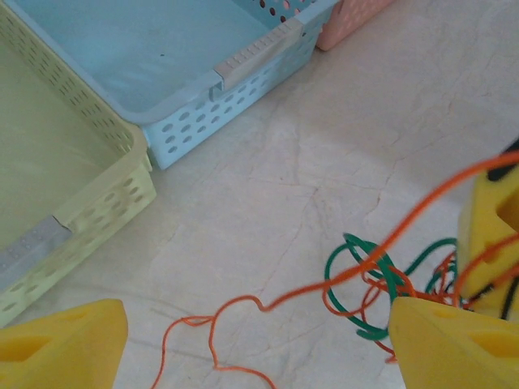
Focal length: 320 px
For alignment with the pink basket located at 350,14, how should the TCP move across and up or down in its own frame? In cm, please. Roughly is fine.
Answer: The sideways and vertical offset from the gripper's axis to the pink basket located at 350,14 is 9 centimeters right and 10 centimeters up.
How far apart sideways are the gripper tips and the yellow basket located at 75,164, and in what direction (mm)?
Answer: Roughly 148 millimeters left.
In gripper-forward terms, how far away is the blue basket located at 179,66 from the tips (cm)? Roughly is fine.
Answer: 26 centimeters.
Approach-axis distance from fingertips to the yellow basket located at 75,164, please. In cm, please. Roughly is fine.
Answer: Around 18 centimeters to go.
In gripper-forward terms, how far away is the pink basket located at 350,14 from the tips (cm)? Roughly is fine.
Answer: Around 28 centimeters forward.
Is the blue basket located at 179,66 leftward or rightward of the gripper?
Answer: The blue basket located at 179,66? left.
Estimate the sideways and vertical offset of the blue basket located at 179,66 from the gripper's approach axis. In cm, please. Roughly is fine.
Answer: Move the gripper 7 centimeters left and 5 centimeters up.
